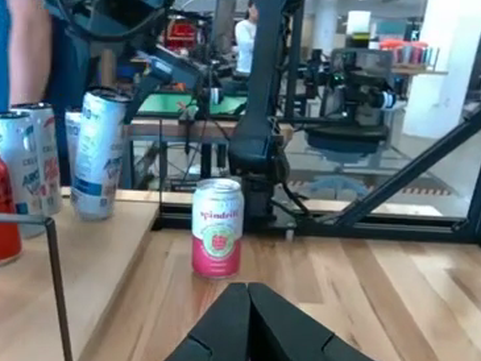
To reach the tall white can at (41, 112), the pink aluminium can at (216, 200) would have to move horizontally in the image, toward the left.
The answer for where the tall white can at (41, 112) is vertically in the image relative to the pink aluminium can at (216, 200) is up.
